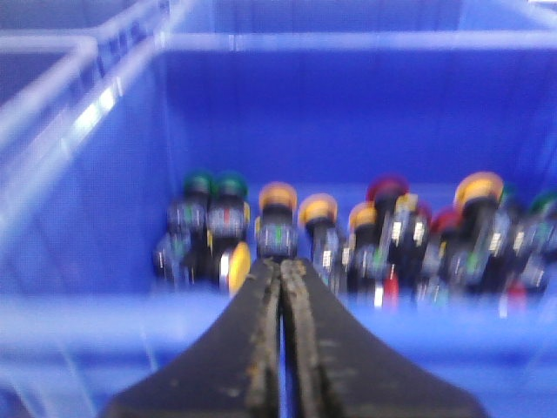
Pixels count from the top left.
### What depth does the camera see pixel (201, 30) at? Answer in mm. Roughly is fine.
580 mm

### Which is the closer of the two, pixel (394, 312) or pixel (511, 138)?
pixel (394, 312)

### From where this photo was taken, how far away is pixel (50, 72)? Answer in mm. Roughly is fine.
405 mm

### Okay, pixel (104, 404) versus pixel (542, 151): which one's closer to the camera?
pixel (104, 404)

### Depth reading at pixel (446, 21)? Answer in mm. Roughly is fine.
664 mm

